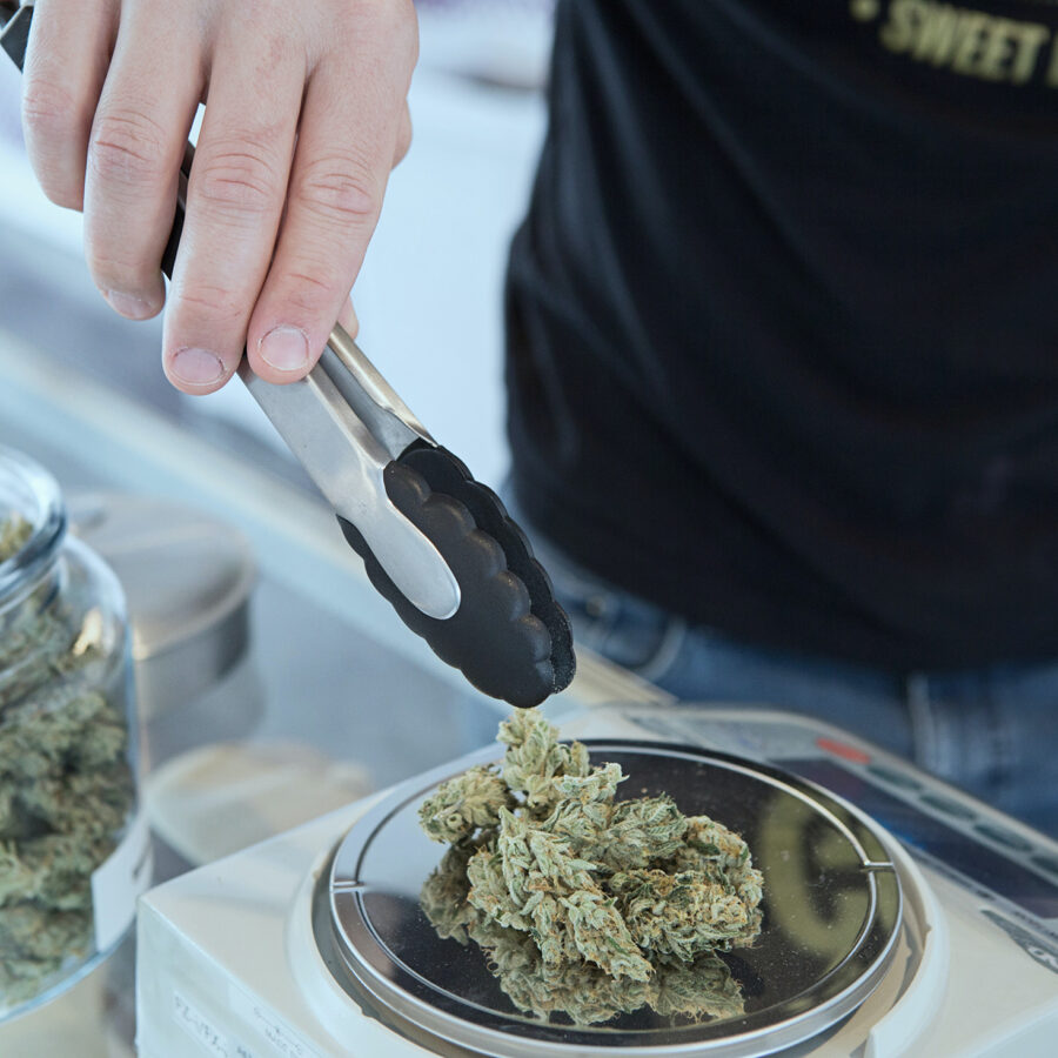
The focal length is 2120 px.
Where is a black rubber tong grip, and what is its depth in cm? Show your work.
Position in the image: (487, 577)
Opposite edges: (403, 453), (543, 698)
Apparent size = sqrt((543 - 403)^2 + (698 - 453)^2) = 282 px
Actual size: about 6.2 cm
Distance from the camera = focal length * actual size / apparent size = 2120 * 6.2 / 282 = 46.6 cm
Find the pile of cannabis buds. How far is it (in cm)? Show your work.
Position in the image: (587, 885)
Opposite edges: (432, 797), (742, 996)
Apparent size = sqrt((742 - 432)^2 + (996 - 797)^2) = 368 px
Actual size: about 8.1 cm
Distance from the camera = focal length * actual size / apparent size = 2120 * 8.1 / 368 = 46.7 cm
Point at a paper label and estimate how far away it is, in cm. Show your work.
Position in the image: (122, 884)
Opposite edges: (99, 951), (144, 816)
Apparent size = sqrt((144 - 99)^2 + (951 - 816)^2) = 142 px
Actual size: about 3.8 cm
Distance from the camera = focal length * actual size / apparent size = 2120 * 3.8 / 142 = 56.7 cm
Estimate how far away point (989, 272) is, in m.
0.742
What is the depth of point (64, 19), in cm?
50.9
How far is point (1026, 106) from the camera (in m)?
0.719
